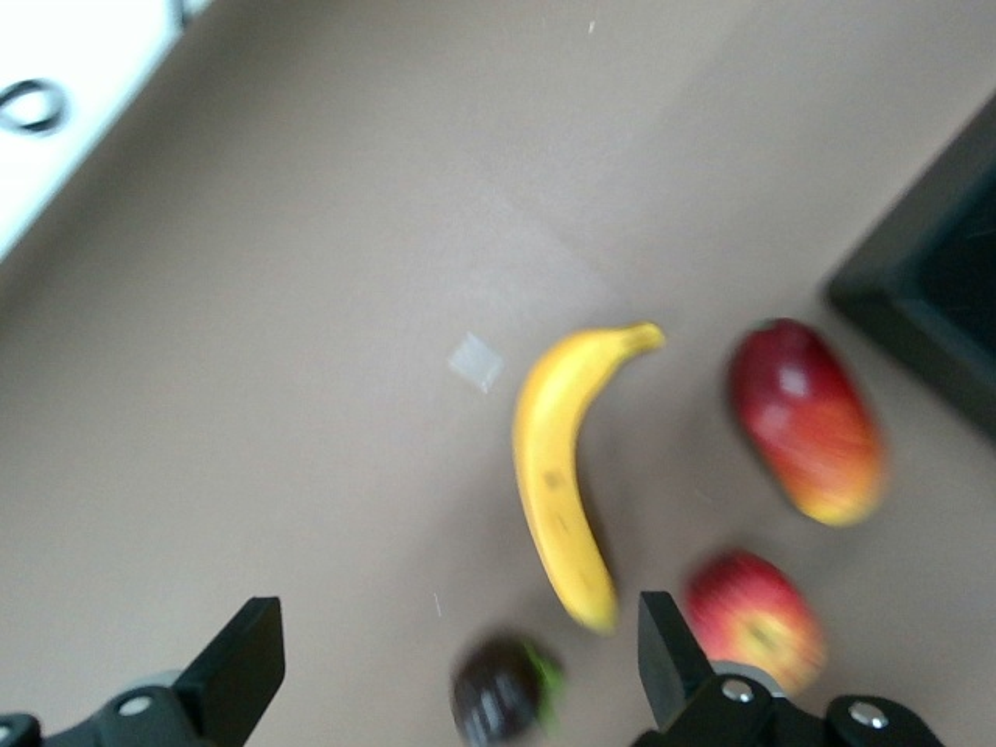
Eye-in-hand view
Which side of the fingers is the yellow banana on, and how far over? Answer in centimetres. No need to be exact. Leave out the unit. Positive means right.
5
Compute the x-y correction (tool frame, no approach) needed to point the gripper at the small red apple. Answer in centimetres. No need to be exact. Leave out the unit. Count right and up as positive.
[15, -8]
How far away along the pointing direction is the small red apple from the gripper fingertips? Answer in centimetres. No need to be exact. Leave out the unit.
16
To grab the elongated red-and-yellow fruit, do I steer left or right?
right
